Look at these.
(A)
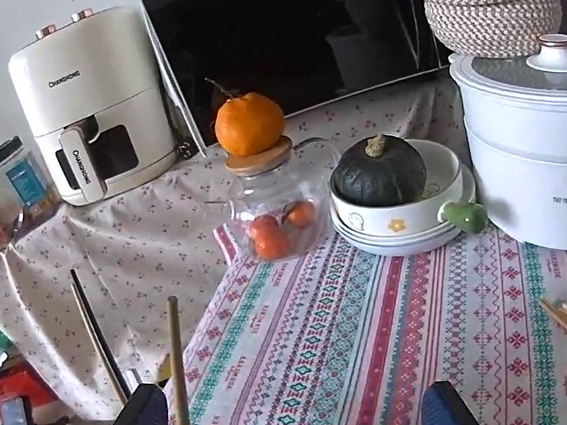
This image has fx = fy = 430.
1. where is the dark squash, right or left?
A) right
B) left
A
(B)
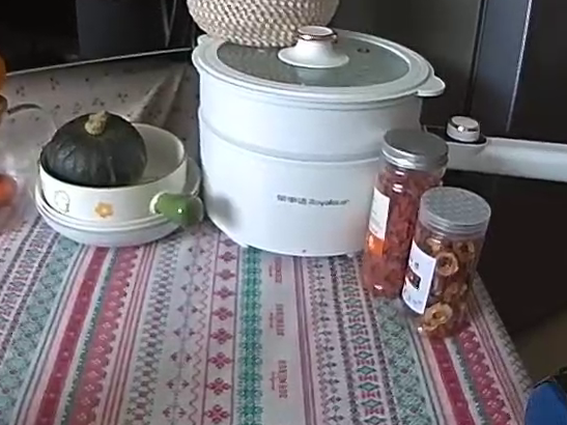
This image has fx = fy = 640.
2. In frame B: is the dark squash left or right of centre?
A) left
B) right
A
